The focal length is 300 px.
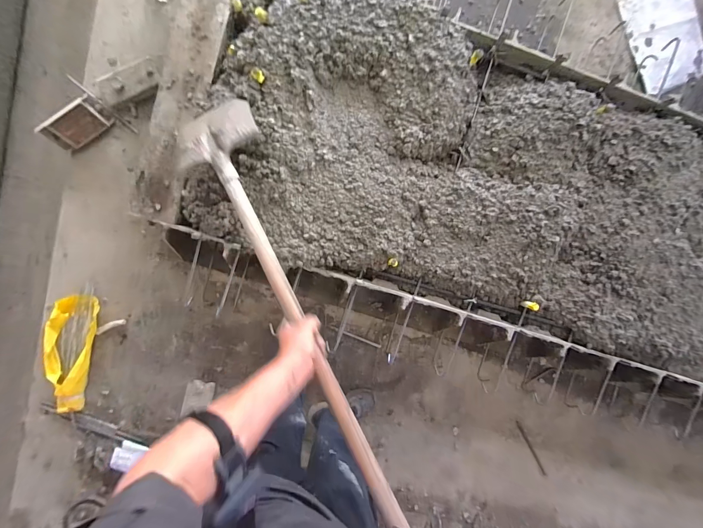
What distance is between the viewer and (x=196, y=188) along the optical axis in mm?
906

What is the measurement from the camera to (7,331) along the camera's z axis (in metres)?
1.46

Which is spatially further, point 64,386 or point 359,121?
point 64,386

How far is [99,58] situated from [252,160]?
70.6 cm

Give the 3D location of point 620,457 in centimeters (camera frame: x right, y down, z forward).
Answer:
(116.6, 83.6, 129.0)

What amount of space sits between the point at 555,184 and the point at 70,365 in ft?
6.07

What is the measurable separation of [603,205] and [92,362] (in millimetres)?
1937

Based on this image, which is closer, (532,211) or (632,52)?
(532,211)

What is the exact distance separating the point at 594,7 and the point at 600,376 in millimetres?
1443

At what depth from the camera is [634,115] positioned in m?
1.01

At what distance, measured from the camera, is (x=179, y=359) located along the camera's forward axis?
1.17 m

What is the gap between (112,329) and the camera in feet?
3.68

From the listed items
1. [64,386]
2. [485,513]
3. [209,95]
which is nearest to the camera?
[209,95]

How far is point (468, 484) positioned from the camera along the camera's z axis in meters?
1.32

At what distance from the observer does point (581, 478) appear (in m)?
1.32

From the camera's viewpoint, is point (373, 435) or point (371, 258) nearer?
point (371, 258)

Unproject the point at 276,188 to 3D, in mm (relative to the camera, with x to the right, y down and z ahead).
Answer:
(-226, -228, 900)

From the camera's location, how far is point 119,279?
1113 mm

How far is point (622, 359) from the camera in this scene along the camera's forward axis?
1.07 meters

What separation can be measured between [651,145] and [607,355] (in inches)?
29.15

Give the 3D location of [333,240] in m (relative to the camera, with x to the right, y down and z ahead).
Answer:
(-0.059, -0.073, 0.947)

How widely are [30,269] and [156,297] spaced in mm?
845

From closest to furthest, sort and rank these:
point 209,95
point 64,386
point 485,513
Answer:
point 209,95
point 64,386
point 485,513
